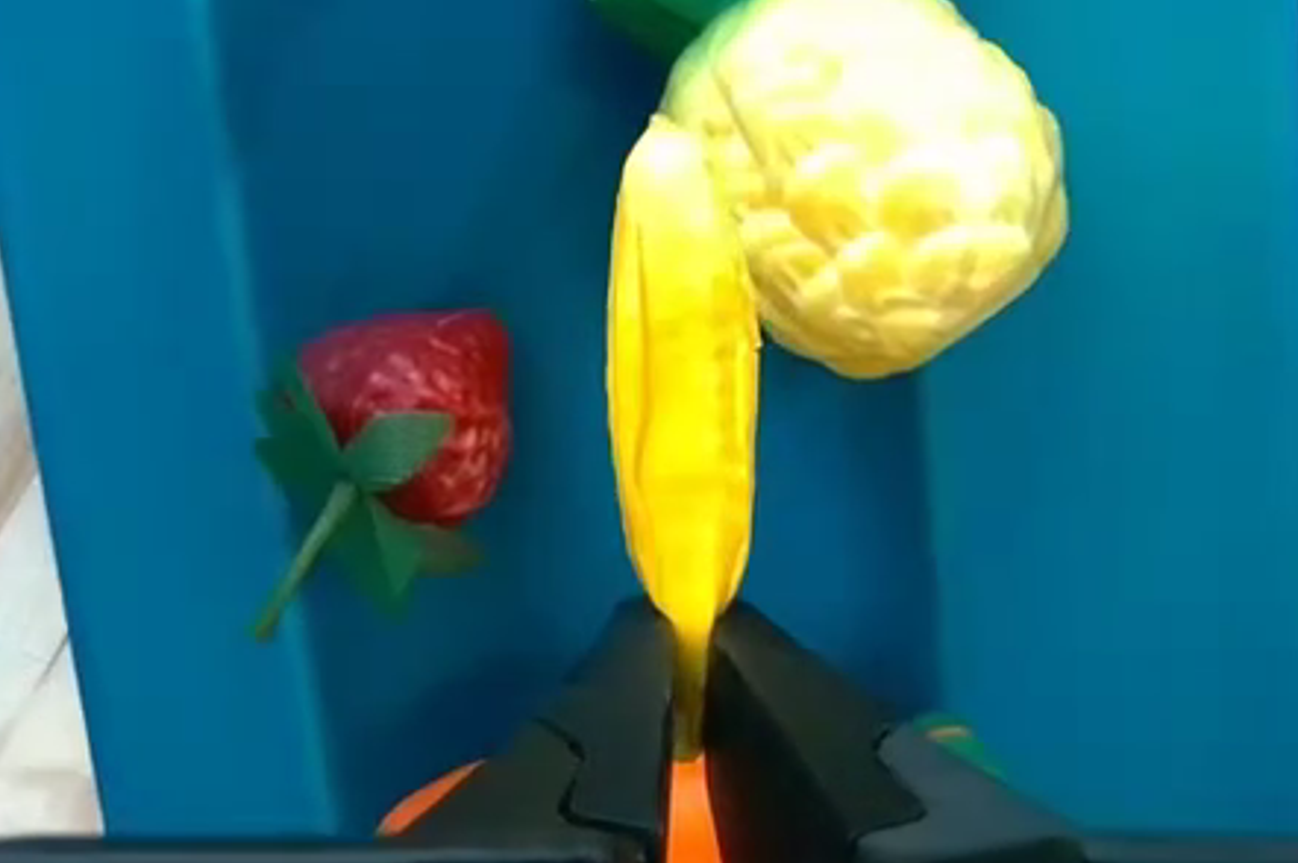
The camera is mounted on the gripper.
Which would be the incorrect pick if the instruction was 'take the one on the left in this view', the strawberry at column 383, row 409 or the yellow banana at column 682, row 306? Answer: The yellow banana
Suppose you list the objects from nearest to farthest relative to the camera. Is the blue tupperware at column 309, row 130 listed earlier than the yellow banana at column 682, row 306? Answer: No
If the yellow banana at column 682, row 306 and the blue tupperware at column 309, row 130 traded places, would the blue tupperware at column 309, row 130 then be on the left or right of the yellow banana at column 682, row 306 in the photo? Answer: Right
